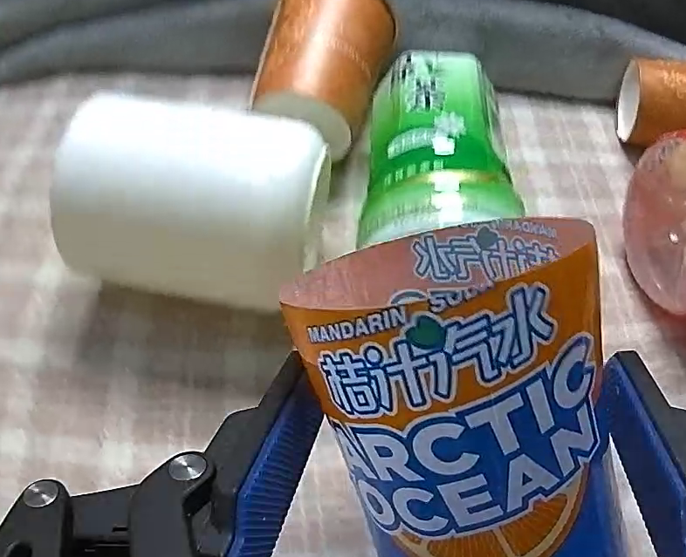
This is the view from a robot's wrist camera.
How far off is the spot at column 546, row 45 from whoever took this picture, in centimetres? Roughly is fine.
29

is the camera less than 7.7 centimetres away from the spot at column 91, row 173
No.

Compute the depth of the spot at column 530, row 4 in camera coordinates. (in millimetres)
286

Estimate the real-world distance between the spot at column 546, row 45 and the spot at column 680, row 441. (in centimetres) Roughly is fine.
28

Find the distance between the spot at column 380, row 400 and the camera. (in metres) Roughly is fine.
0.08

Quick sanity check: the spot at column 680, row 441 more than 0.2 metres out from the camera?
No.

